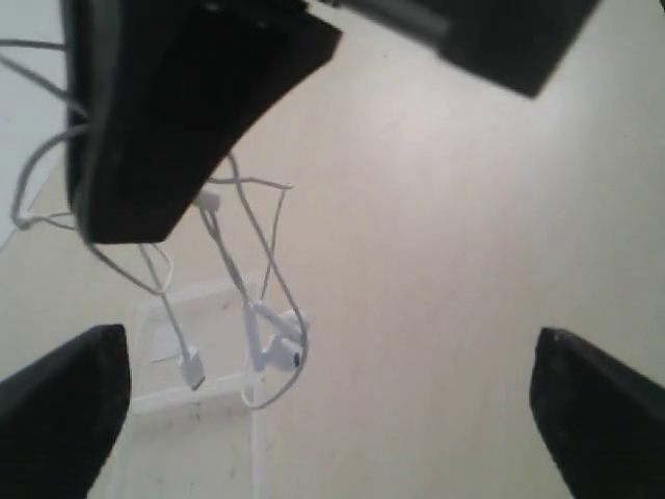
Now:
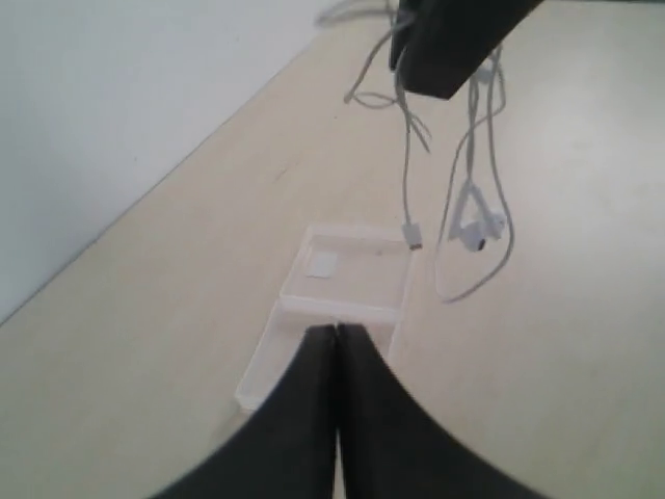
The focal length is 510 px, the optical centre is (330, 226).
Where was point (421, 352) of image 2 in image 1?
[289, 405]
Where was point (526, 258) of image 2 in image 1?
[364, 257]
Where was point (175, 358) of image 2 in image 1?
out of view
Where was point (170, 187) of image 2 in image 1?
out of view
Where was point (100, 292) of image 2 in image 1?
out of view
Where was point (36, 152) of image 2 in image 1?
out of view
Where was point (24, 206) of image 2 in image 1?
out of view
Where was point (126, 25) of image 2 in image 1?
out of view
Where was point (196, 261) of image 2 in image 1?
hidden
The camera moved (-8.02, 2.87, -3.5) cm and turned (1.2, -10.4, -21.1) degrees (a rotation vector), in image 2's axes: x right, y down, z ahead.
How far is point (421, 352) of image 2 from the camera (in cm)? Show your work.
Match in image 1: (289, 405)
Lens distortion: small
With the camera's turn undone = (289, 405) rotated by (-1.2, 10.4, 21.1) degrees = (316, 405)
Parallax in x = 316 − 421 = -105 px
Pixels from centre = 316 − 330 = -14 px
Depth = (focal length × move right − pixels from centre × move ahead) ÷ parallax = (510 × (-8.02) − (-14) × (-3.5)) ÷ (-105) = (-4090.2 − 49) ÷ (-105) = -4139.2 ÷ (-105) = 39.4 cm
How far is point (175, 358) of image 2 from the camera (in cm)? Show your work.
Match in image 1: out of view, so can't triangulate
Estimated depth ≈ 43.8 cm
